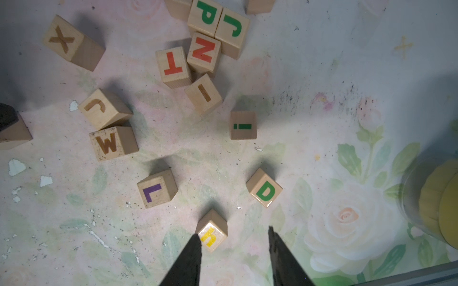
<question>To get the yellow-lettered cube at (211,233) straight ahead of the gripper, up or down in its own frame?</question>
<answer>down</answer>
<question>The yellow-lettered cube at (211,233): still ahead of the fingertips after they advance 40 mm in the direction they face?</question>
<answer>Yes.</answer>
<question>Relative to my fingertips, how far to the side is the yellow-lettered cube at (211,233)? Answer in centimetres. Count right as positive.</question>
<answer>-2.3</answer>
